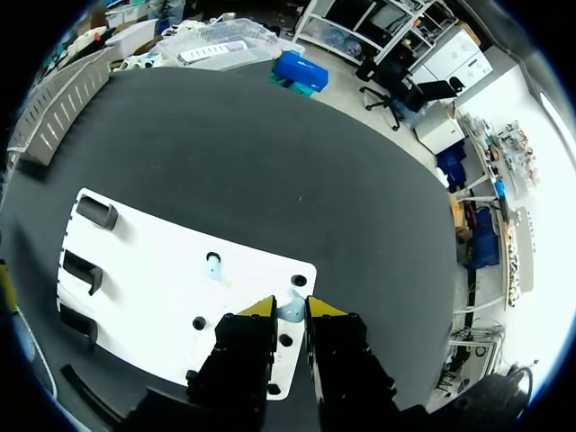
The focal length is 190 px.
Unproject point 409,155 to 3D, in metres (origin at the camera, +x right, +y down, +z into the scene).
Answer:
(0.253, -0.153, 0.333)

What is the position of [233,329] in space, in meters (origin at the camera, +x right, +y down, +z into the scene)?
(-0.027, 0.048, 0.076)

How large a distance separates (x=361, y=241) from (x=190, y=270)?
195mm

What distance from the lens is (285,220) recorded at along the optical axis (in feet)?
0.656

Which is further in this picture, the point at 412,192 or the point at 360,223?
the point at 412,192

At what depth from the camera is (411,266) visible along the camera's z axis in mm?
251

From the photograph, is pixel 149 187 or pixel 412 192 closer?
pixel 149 187

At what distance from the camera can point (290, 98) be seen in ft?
0.833

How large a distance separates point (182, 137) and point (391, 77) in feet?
7.712

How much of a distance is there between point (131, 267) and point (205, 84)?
274mm

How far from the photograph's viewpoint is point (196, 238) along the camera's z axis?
0.157 meters

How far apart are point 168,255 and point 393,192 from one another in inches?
12.53

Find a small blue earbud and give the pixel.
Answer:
(292, 312)

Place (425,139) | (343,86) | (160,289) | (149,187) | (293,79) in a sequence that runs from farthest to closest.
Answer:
(425,139)
(343,86)
(293,79)
(149,187)
(160,289)

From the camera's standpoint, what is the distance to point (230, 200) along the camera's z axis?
0.608 feet

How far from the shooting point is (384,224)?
24.9cm

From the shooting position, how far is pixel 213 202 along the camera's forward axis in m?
0.179

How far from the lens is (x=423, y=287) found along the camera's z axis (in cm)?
25.2
